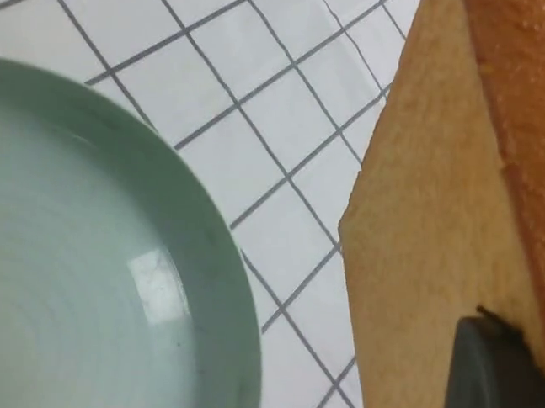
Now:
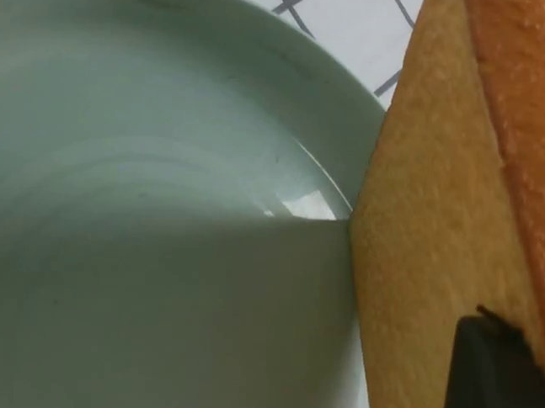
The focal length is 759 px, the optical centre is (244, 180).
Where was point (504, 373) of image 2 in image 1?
on the gripper
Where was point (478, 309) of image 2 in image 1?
on the gripper
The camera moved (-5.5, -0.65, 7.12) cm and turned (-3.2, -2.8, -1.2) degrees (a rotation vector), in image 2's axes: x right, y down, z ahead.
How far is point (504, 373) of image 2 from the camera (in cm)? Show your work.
In image 1: it moves with the camera, so can't triangulate
Depth by eye ≈ 8.9 cm
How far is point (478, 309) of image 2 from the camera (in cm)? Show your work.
In image 1: it moves with the camera, so can't triangulate
Depth by eye ≈ 10.8 cm
